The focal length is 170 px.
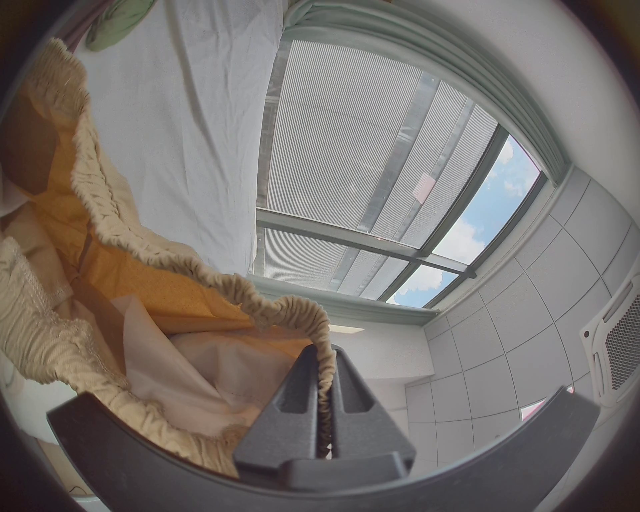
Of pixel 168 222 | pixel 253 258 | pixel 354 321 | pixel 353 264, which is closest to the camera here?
pixel 168 222

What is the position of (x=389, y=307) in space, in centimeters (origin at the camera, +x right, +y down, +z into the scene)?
(89.1, 64.9, 205.1)

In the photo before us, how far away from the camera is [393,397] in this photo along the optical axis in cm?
220.1

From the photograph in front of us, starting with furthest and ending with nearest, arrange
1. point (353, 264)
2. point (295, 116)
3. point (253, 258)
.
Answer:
point (353, 264) → point (253, 258) → point (295, 116)

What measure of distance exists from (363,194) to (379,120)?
0.55 meters

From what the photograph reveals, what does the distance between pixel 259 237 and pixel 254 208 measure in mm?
349

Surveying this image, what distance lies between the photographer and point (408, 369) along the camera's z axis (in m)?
1.93

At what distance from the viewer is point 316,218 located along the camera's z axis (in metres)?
1.49

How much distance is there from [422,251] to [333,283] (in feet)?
3.39

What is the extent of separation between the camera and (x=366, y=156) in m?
1.09

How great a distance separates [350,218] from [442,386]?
2543mm

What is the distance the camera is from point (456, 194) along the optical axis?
120.6 centimetres

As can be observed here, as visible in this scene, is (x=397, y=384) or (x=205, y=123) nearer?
(x=205, y=123)

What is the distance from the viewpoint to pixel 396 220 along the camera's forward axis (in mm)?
1443

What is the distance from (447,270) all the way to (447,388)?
1.62 m

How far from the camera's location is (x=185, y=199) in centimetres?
43.7

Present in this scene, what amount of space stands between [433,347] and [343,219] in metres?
2.34

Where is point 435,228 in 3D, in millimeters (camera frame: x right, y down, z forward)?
(1121, -269, 1474)

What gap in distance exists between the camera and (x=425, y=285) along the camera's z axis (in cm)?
206.7

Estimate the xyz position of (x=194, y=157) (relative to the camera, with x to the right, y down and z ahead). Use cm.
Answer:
(-38.2, -30.1, 41.3)

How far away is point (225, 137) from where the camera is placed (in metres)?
0.54

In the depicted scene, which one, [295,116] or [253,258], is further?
[253,258]

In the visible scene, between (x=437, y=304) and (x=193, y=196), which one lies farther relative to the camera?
(x=437, y=304)
